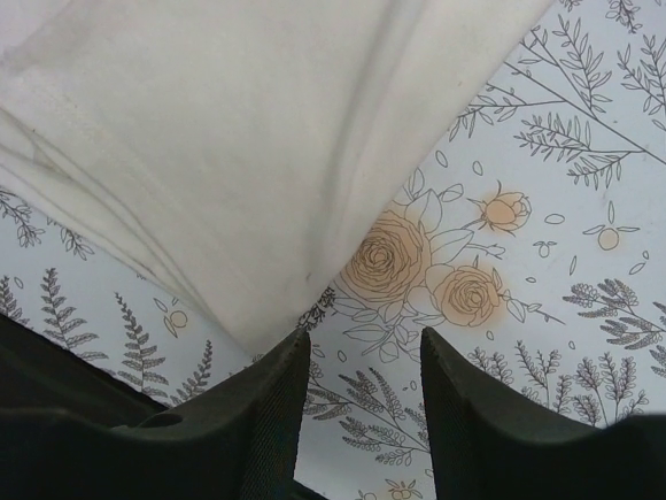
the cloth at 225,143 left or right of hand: Left
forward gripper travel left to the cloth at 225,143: 0.075 m
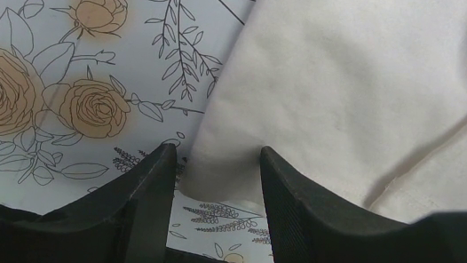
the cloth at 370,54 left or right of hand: Right
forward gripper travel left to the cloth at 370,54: 0.021 m
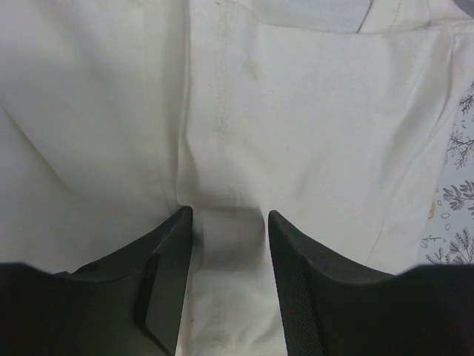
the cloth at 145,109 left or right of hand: Left
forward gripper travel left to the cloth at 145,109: 0.034 m
